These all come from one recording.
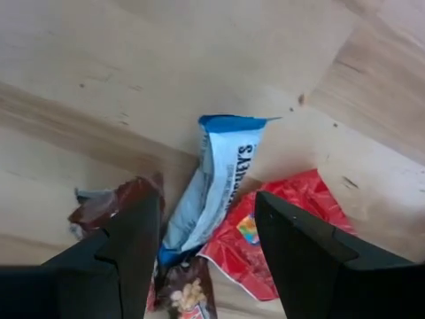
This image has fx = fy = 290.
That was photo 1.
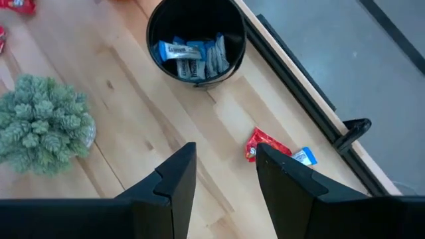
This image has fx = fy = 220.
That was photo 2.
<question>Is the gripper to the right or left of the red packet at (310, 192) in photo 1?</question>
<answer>left</answer>
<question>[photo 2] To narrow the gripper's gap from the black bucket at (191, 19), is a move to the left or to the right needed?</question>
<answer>left</answer>
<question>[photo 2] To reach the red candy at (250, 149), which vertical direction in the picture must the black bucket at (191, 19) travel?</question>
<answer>down</answer>
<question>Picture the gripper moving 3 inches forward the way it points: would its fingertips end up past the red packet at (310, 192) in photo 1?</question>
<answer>Yes</answer>
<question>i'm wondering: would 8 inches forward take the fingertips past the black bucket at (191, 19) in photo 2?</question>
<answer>No</answer>
